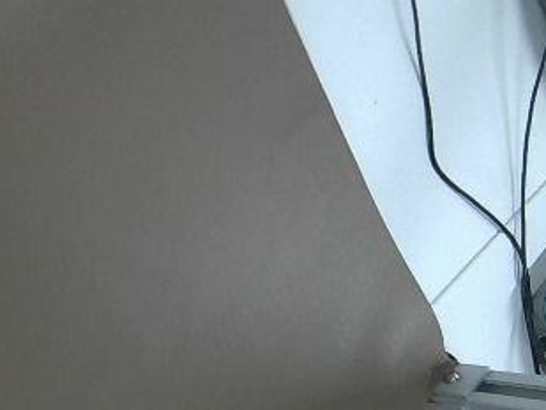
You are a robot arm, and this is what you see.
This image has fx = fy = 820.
[request] What's the length of the vector from the point at column 430, row 407 to the point at column 166, row 324, in meters? No need to be exact.
[reply] 0.18
[request] Given the point at column 166, row 324 and the point at column 545, row 168, return the one closer to the camera.
[reply] point at column 166, row 324
[request] Which is closer to the camera if you compare the point at column 430, row 407 and the point at column 48, row 232?
[reply] point at column 48, row 232
[request] Work out how far the point at column 18, row 103 is from the camera's viewpoint. (Unit: meters) No need to be exact.
[reply] 0.32
